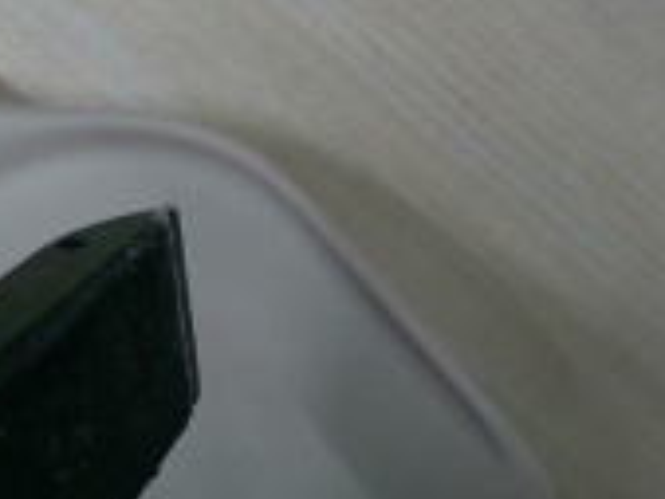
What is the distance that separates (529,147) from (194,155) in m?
0.054

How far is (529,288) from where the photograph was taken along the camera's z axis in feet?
0.452

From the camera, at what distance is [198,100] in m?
0.144

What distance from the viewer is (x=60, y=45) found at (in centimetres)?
14.6

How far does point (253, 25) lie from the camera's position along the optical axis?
0.463ft

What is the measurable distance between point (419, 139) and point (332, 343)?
0.118 ft

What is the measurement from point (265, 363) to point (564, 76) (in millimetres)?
67

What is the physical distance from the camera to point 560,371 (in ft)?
0.455

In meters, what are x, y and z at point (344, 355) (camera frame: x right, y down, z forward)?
(0.003, 0.017, 0.144)

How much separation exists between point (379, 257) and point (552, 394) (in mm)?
36

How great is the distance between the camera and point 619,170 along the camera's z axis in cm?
13.4

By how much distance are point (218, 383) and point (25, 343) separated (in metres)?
0.078

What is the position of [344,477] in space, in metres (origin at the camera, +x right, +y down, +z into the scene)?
(0.003, 0.037, 0.147)

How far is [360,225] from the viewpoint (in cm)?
14.2

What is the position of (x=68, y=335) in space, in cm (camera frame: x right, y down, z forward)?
(-2.0, 0.7, 7.5)

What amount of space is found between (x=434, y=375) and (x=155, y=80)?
2.57 inches

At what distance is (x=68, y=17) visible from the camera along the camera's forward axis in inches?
5.74

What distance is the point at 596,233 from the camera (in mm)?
135
